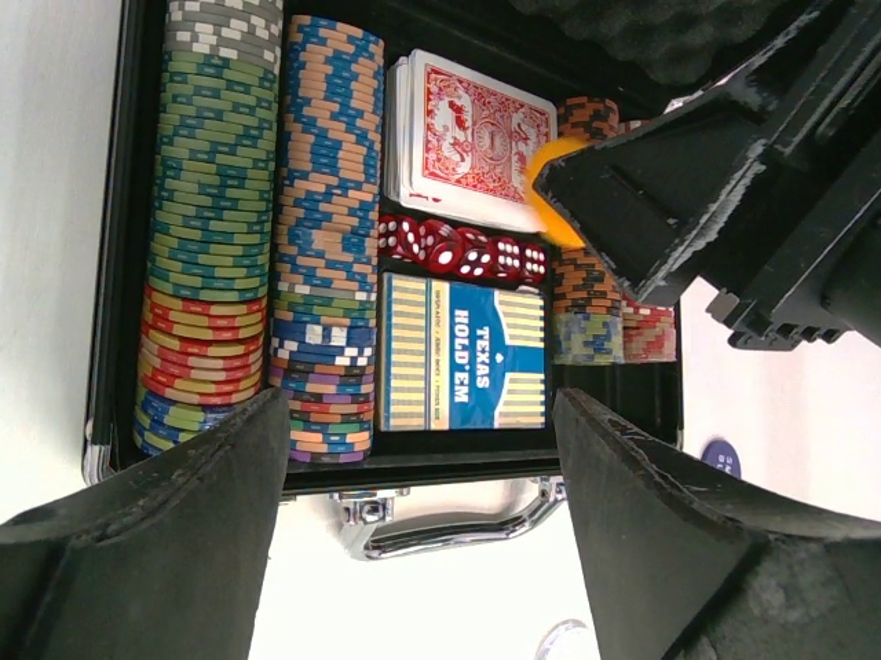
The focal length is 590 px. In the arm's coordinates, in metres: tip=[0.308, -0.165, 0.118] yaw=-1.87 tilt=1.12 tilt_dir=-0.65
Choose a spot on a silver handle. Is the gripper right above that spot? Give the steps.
Silver handle: pixel (370, 546)
Spot straight below the gripper: (310, 404)
Error right in the image ≈ 0.046 m
Error up in the image ≈ -0.060 m
Image right, in the arm's axes = (cos(yaw), sin(yaw)) = (cos(-1.87), sin(-1.87)) = (-0.295, -0.956)
Image up, in the arm's axes = (-sin(yaw), cos(yaw)) = (0.956, -0.295)
Move = error right * image right + error up * image up = 0.046 * (-0.295, -0.956) + (-0.060) * (0.956, -0.295) = (-0.071, -0.026) m
Goal = tip + move = (0.308, -0.165) + (-0.071, -0.026) = (0.237, -0.191) m
Distance to move = sqrt((-0.071)^2 + (-0.026)^2) = 0.076 m
Lined up (within 0.02 m)? 0.076 >= 0.02, so no
